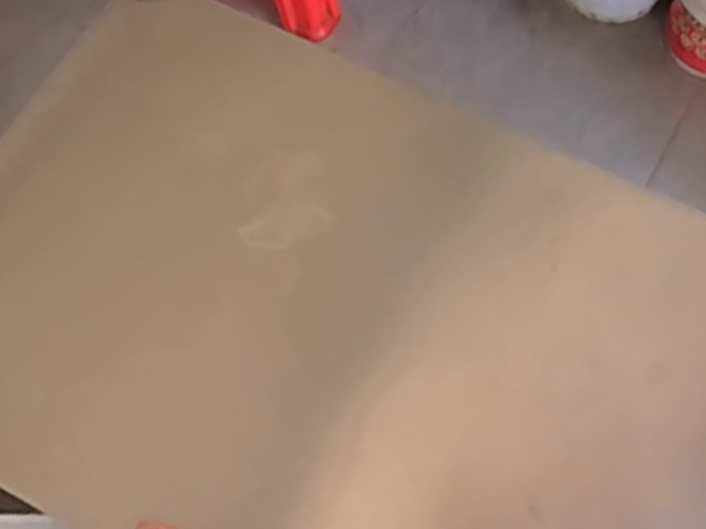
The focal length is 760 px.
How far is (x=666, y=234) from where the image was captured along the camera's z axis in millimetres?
615

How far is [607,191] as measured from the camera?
2.061 feet

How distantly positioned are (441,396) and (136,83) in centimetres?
40.0

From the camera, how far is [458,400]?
0.610m

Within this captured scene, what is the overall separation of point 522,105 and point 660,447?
1086mm

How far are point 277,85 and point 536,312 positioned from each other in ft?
1.011

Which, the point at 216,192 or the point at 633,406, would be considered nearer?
the point at 633,406

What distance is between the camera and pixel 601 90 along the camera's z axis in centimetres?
160.0

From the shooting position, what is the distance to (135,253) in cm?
67.7

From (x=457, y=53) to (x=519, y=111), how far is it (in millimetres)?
185

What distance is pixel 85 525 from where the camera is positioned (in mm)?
602

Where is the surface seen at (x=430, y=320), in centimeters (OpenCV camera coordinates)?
(6.5, 4.5, 62.6)

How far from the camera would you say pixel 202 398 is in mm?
638

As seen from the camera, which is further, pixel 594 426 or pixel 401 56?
pixel 401 56

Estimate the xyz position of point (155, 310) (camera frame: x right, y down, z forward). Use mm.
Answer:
(-160, 35, 660)

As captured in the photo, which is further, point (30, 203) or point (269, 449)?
point (30, 203)

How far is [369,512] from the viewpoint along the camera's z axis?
60.3 cm

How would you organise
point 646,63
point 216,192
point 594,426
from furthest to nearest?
point 646,63 → point 216,192 → point 594,426

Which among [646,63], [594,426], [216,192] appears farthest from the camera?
[646,63]

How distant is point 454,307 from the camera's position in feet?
2.042

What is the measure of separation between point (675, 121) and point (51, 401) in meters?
1.343

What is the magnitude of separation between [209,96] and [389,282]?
0.806 feet

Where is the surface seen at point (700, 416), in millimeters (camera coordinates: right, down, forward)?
(274, 120, 587)
